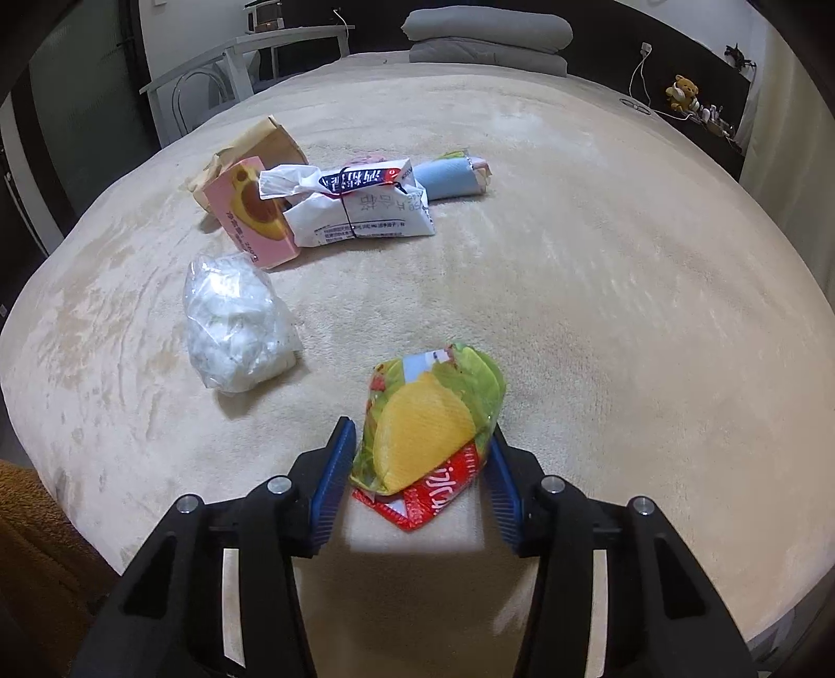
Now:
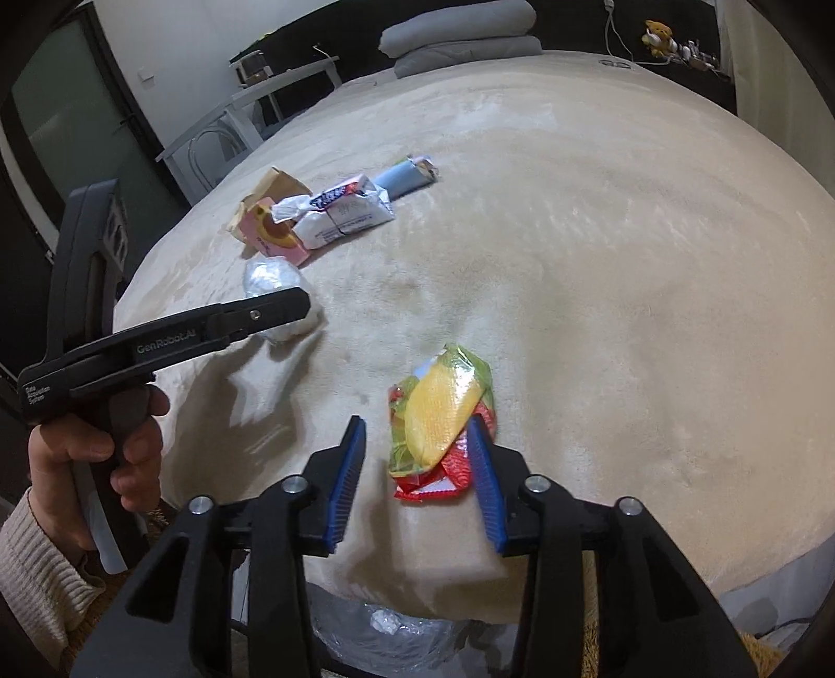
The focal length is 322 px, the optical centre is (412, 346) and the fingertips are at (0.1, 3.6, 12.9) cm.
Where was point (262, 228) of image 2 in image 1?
[239, 202]
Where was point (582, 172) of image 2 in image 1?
[637, 229]
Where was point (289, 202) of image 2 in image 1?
[287, 171]
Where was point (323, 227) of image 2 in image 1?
[330, 220]
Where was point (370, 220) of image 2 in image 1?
[401, 228]
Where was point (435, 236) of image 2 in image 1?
[500, 283]
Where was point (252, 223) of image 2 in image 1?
[226, 190]
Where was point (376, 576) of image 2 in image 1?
out of view
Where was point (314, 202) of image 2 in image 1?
[327, 181]
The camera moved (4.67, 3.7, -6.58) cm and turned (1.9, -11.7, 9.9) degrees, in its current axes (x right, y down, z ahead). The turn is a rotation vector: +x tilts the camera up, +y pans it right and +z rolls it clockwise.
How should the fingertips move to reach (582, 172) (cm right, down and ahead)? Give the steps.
Match in image 1: (637, 229)
Lens distortion: too large to triangulate
Estimated depth ≈ 22.6 cm
Right of the camera ≈ 15.1 cm
Down from the camera ≈ -15.5 cm
Offset = (right, down, depth) - fingertips = (15.1, -15.5, 22.6) - (0.1, 3.6, 12.9) = (15.0, -19.1, 9.7) cm
Between the fingers? no
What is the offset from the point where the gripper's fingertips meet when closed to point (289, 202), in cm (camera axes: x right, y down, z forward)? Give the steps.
Match in image 1: (287, 171)
Lens distortion: large, but it mostly cancels out here
Corrected for the turn = (287, 171) rotated by (-1.9, 11.7, -9.9) degrees = (334, 212)
Parallax in x = 334 - 289 = 45 px
Pixels from centre = 334 - 412 = -78 px
Depth = (focal length · move right - pixels from centre · move ahead) / parallax = (322 · 4.67 - (-78) · (-6.58)) / 45 = (1503.74 - 513.24) / 45 = 990.5 / 45 = 22.0 cm
Right of the camera ≈ -9.6 cm
Down from the camera ≈ -11.4 cm
Offset = (right, down, depth) - fingertips = (-9.6, -11.4, 22.0) - (0.1, 3.6, 12.9) = (-9.7, -15.0, 9.1) cm
Between the fingers? no
